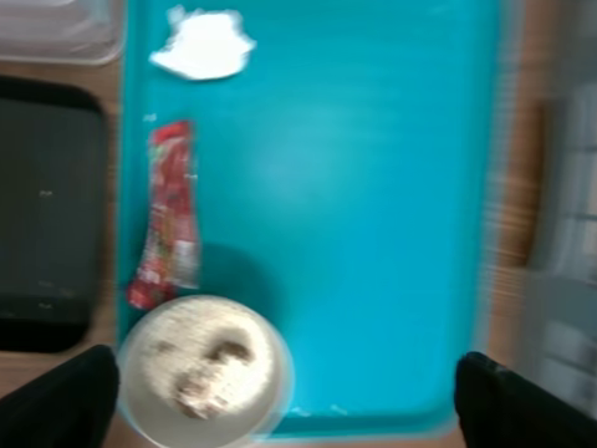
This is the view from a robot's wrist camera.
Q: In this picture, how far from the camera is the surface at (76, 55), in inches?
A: 11.5
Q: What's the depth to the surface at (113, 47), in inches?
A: 11.5
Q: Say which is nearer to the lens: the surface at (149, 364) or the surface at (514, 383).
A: surface at (514, 383)
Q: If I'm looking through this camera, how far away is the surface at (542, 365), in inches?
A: 13.5
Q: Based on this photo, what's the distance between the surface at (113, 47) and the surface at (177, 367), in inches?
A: 9.6
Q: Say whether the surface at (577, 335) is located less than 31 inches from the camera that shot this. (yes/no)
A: yes
